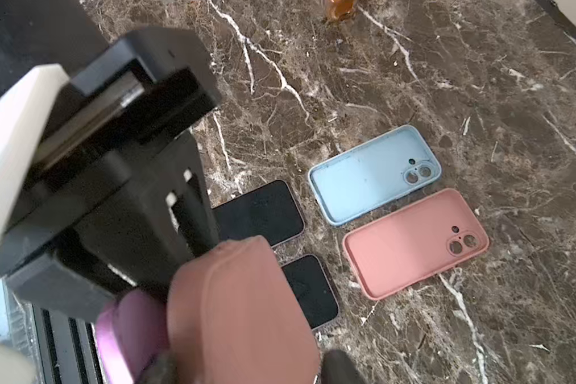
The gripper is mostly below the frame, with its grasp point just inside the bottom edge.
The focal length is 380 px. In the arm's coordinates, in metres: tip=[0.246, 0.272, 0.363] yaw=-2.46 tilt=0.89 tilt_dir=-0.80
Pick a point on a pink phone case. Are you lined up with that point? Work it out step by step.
Pink phone case: pixel (236, 349)
Spot straight below the gripper: (247, 370)
Error right in the picture: about -0.003 m
Error up in the picture: about 0.005 m
Picture right, in the arm's axes = (cos(yaw), sin(yaw)) = (cos(-2.46), sin(-2.46)) = (-0.777, -0.630)
Picture up, in the arm's axes = (-sin(yaw), cos(yaw)) = (0.630, -0.777)
Move = error right * picture right + error up * picture up = -0.003 * (-0.777, -0.630) + 0.005 * (0.630, -0.777) = (0.005, -0.002) m
Goal = tip + move = (0.246, 0.272) + (0.005, -0.002) = (0.251, 0.270) m
Length of the move = sqrt(0.005^2 + (-0.002)^2) = 0.005 m
Lined up (within 0.02 m)? 0.005 < 0.02, so yes
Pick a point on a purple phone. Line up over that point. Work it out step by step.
Purple phone: pixel (129, 330)
Spot straight below the gripper: (247, 370)
Error right in the picture: about -0.032 m
Error up in the picture: about 0.009 m
Picture right, in the arm's axes = (cos(yaw), sin(yaw)) = (cos(-2.46), sin(-2.46)) = (-0.777, -0.630)
Picture up, in the arm's axes = (-sin(yaw), cos(yaw)) = (0.630, -0.777)
Move = error right * picture right + error up * picture up = -0.032 * (-0.777, -0.630) + 0.009 * (0.630, -0.777) = (0.031, 0.013) m
Goal = tip + move = (0.246, 0.272) + (0.031, 0.013) = (0.277, 0.285) m
Length of the move = sqrt(0.031^2 + 0.013^2) = 0.034 m
Lined up to begin with (within 0.02 m)? 0.034 >= 0.02, so no
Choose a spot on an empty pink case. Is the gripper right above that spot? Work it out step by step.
Empty pink case: pixel (415, 242)
Spot straight below the gripper: (247, 370)
Error right in the picture: about 0.159 m
Error up in the picture: about 0.096 m
Picture right, in the arm's axes = (cos(yaw), sin(yaw)) = (cos(-2.46), sin(-2.46)) = (-0.777, -0.630)
Picture up, in the arm's axes = (-sin(yaw), cos(yaw)) = (0.630, -0.777)
Move = error right * picture right + error up * picture up = 0.159 * (-0.777, -0.630) + 0.096 * (0.630, -0.777) = (-0.063, -0.175) m
Goal = tip + move = (0.246, 0.272) + (-0.063, -0.175) = (0.183, 0.097) m
Length of the move = sqrt((-0.063)^2 + (-0.175)^2) = 0.186 m
Lined up (within 0.02 m)? 0.186 >= 0.02, so no
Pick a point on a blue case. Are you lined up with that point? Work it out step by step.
Blue case: pixel (373, 173)
Spot straight below the gripper: (247, 370)
Error right in the picture: about 0.123 m
Error up in the picture: about 0.176 m
Picture right, in the arm's axes = (cos(yaw), sin(yaw)) = (cos(-2.46), sin(-2.46)) = (-0.777, -0.630)
Picture up, in the arm's axes = (-sin(yaw), cos(yaw)) = (0.630, -0.777)
Move = error right * picture right + error up * picture up = 0.123 * (-0.777, -0.630) + 0.176 * (0.630, -0.777) = (0.015, -0.214) m
Goal = tip + move = (0.246, 0.272) + (0.015, -0.214) = (0.261, 0.058) m
Length of the move = sqrt(0.015^2 + (-0.214)^2) = 0.215 m
Lined up (within 0.02 m)? 0.215 >= 0.02, so no
